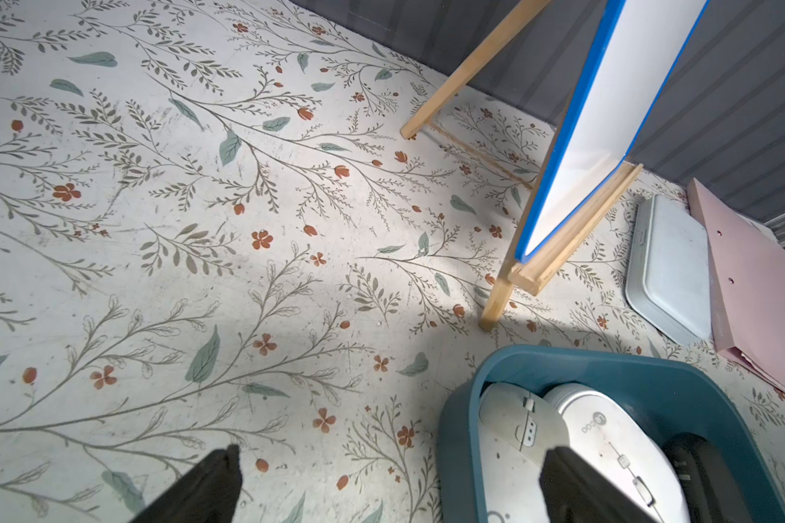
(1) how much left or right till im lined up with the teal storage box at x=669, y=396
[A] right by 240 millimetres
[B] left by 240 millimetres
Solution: A
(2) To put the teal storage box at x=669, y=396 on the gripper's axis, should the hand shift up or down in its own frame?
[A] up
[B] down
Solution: B
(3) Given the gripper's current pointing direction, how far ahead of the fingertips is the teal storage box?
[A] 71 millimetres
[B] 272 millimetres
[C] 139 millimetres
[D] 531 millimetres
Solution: C
